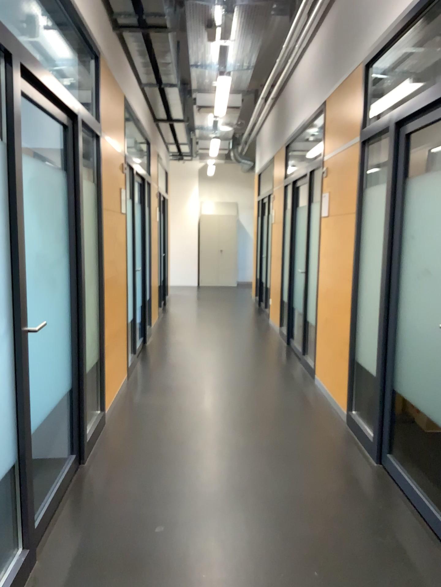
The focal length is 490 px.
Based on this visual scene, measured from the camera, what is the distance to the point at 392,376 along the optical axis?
283cm

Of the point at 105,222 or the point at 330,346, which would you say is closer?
the point at 105,222

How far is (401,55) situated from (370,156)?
31.0 inches

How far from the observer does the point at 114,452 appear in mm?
3139

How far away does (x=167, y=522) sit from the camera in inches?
94.3

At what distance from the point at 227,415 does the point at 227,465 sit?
83 cm

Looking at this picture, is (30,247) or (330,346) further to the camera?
(330,346)

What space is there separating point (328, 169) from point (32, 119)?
7.48ft

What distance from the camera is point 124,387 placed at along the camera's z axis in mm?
4375

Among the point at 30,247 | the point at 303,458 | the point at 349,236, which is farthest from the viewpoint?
the point at 349,236

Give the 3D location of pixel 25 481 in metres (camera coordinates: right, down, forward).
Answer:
(-0.80, 0.77, 2.00)

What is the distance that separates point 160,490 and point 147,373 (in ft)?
7.18

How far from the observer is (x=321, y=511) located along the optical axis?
252cm

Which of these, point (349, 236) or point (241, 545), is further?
point (349, 236)

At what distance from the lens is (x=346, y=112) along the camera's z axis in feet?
12.3

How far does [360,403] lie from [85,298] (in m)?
2.00

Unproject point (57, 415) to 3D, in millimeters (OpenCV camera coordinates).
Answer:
(-1026, 773, 3078)

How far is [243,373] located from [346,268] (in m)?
1.65

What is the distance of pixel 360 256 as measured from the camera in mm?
3500

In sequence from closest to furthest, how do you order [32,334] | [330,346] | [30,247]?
1. [30,247]
2. [32,334]
3. [330,346]

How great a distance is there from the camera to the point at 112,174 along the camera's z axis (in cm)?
367

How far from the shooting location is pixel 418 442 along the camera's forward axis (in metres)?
3.40

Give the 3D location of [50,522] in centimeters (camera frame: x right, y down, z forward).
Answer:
(-81, 110, 234)
